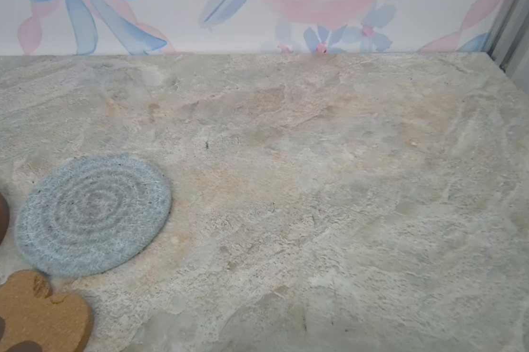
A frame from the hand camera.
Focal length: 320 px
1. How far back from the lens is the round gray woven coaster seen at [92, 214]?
Seen from the camera, the round gray woven coaster seen at [92, 214] lies at a depth of 221 mm.
